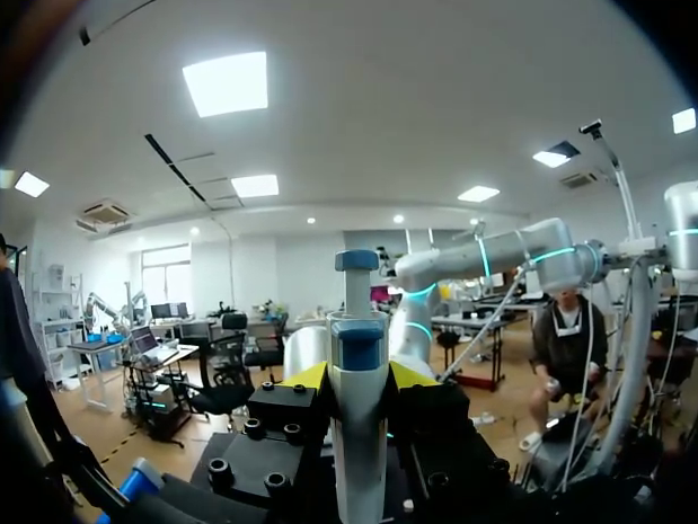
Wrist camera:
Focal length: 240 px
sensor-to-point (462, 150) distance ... 246 centimeters
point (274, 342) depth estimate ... 282 centimeters
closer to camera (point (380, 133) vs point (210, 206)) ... Point (380, 133)
